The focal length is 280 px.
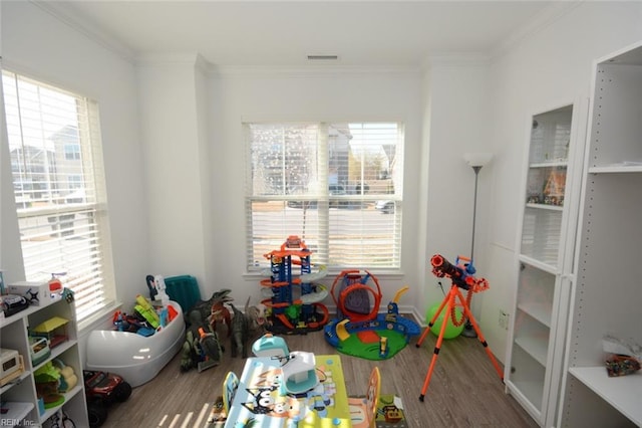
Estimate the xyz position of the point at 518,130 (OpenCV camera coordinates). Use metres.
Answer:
(1.71, -0.73, 2.44)

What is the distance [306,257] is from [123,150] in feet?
6.73

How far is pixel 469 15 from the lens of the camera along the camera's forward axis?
2.11 m

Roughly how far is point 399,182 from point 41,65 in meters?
3.15

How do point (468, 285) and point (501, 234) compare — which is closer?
point (468, 285)

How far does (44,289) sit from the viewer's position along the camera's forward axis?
155 centimetres

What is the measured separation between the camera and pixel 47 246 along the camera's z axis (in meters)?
1.99

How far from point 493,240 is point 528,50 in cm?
167

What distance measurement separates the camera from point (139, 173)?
113 inches

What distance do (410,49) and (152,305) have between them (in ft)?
11.2

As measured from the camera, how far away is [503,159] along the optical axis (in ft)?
8.67

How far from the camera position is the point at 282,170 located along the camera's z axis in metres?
3.23

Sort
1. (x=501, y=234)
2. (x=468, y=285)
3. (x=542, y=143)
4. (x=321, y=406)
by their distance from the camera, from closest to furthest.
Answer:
(x=321, y=406) → (x=542, y=143) → (x=468, y=285) → (x=501, y=234)

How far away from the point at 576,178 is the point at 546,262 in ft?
1.96

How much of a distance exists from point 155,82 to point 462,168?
324cm

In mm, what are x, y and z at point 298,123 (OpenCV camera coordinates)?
(-254, -1020, 3156)

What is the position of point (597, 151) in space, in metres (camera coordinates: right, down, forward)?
(1.36, -0.31, 1.38)

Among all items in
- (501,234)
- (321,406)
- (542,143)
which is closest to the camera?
(321,406)

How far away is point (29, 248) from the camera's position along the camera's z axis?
1.86 metres

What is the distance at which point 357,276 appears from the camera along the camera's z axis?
10.1ft

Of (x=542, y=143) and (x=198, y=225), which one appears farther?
(x=198, y=225)

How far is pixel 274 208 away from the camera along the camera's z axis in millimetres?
3281

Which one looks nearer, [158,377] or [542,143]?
[542,143]
